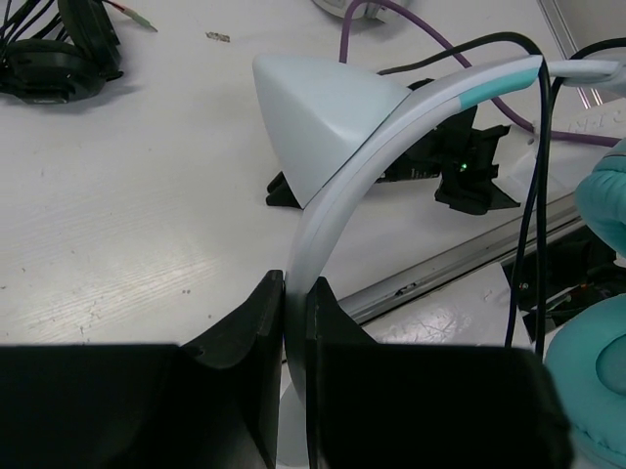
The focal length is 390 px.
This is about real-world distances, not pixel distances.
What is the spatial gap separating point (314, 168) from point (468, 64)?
59.3 centimetres

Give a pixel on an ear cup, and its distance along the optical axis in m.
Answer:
(592, 382), 0.156 m

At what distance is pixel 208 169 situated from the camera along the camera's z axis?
480 mm

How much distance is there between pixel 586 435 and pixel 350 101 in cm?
16.0

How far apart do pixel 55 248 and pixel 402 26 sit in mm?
564

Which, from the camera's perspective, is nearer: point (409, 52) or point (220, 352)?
point (220, 352)

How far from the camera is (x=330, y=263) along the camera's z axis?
502mm

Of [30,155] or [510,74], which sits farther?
[30,155]

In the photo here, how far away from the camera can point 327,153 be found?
113 mm

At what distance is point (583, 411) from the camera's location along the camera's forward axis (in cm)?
15.4

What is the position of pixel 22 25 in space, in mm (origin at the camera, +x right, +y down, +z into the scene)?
(-324, -237, 424)

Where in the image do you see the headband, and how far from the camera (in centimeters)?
[333,187], 11.4 centimeters

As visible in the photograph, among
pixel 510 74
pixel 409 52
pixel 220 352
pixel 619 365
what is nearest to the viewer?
pixel 220 352

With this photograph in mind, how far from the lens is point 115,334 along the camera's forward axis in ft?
1.406

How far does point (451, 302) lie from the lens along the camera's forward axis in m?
0.527

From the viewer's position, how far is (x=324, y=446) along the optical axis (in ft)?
0.098

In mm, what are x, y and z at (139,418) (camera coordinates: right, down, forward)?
(-14, 14, 30)

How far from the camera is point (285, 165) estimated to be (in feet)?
0.430

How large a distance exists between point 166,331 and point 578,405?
1.314ft
